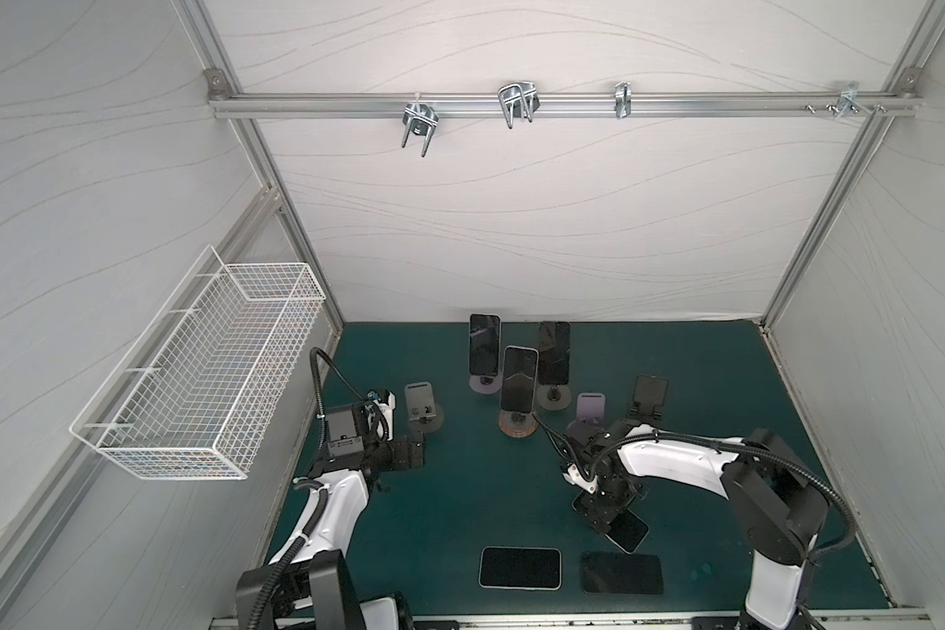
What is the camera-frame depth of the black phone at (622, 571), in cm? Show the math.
Edges: (582, 571), (662, 571)
Actual size ≈ 14.9 cm
Size in pixels = 662 - 582 = 80 px
Focal length ≈ 450 px
Depth = focal length * actual size / size in pixels = 450 * 14.9 / 80 = 83.8 cm
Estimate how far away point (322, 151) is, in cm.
91.8
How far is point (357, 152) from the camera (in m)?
0.921
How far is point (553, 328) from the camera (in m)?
1.009
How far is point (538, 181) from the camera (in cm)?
95.3
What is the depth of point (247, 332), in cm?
78.0
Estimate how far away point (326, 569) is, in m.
0.426
